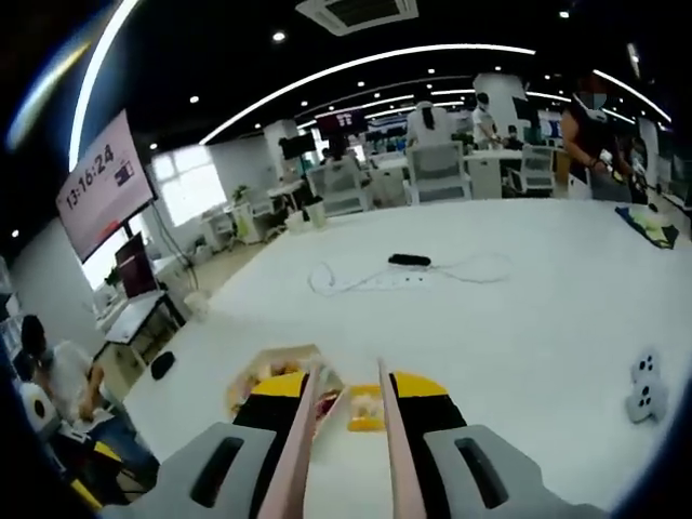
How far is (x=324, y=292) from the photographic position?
22.71 inches

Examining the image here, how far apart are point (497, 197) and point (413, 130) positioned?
1.314 meters

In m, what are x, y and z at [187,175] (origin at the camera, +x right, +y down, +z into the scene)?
(-3.635, -2.086, 3.888)

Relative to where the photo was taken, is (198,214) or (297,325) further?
(198,214)

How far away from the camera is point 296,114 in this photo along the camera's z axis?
5.144 metres

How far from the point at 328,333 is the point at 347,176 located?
1.862m

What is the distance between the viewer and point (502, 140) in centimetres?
271.1

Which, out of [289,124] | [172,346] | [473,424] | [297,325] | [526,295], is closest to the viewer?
[473,424]

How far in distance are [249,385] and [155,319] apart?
3022 millimetres

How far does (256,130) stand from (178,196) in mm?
3002

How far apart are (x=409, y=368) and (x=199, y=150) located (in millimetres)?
5978

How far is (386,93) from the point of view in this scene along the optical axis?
4781mm

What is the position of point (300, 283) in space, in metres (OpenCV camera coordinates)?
(-0.143, 0.044, 0.651)

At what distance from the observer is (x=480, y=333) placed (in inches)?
13.20

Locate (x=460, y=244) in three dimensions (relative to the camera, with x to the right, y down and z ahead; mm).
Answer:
(315, -68, 599)

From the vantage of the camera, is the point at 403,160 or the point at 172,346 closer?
the point at 172,346

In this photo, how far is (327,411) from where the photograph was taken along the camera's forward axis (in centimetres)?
27.3

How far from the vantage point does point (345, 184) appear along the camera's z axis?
207.1cm

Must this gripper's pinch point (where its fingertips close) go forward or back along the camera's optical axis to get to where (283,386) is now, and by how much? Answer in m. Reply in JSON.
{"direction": "back", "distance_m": 0.042}

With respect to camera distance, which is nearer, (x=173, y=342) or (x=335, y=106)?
(x=173, y=342)

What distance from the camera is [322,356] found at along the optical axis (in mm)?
354

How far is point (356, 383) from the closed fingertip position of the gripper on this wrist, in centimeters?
23.6

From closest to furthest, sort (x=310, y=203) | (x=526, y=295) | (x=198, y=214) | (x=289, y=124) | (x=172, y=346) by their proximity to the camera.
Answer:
(x=526, y=295)
(x=172, y=346)
(x=310, y=203)
(x=198, y=214)
(x=289, y=124)

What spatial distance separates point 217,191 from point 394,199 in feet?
14.173

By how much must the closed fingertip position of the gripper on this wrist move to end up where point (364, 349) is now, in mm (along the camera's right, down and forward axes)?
(15, 87, 256)

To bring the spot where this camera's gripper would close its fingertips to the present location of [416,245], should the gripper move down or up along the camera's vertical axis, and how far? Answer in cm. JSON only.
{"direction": "up", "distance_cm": 12.2}

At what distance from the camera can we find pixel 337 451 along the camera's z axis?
232mm
